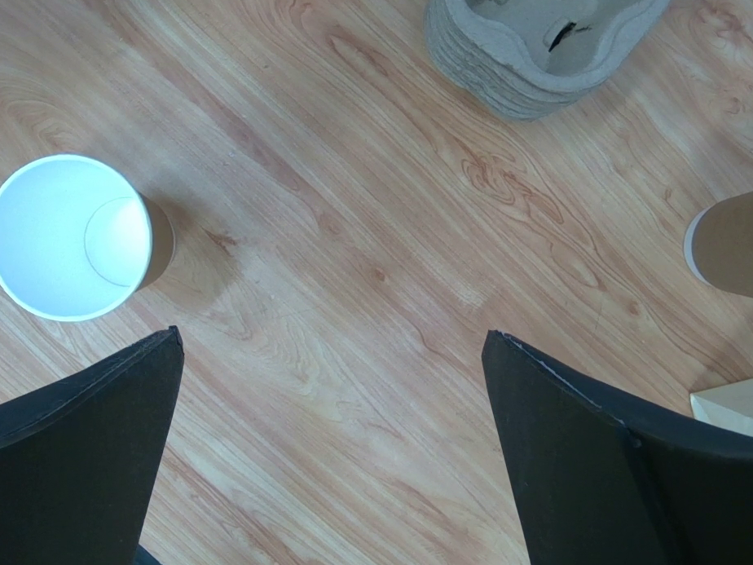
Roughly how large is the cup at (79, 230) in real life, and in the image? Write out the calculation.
Real span: about 10.0 cm
Edge pixels: (17, 302), (125, 179)
Span in the image = sqrt((125 - 17)^2 + (302 - 179)^2) = 164 px
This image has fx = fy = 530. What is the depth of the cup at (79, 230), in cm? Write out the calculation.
Distance from the camera = focal length * real span / span in the image = 530 * 10.0 / 164 = 32.3 cm
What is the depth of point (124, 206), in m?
0.363
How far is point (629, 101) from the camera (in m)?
0.365
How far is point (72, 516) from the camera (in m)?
0.089
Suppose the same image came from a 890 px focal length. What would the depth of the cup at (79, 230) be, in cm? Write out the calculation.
Distance from the camera = focal length * real span / span in the image = 890 * 10.0 / 164 = 54.3 cm
